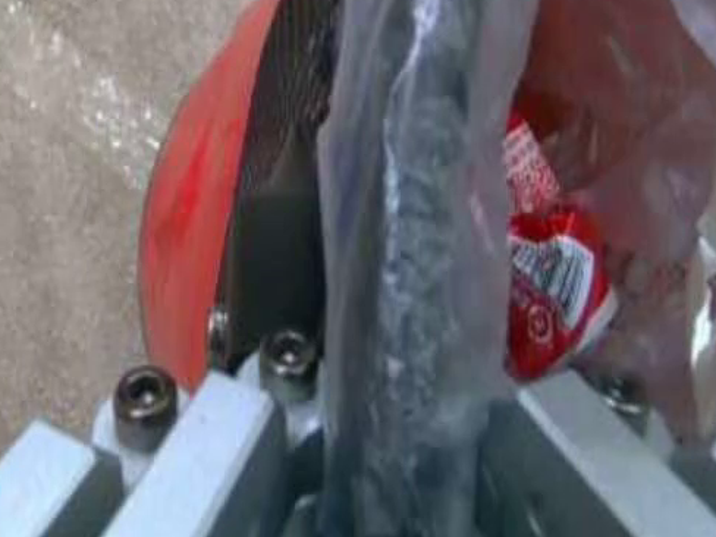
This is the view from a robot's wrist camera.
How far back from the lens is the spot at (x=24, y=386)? 36.2 cm
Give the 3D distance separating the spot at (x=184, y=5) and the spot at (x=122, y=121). 7.8 cm
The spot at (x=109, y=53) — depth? 42.2 cm
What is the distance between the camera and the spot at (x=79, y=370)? 37.7 cm
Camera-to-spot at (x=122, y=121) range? 41.6 cm
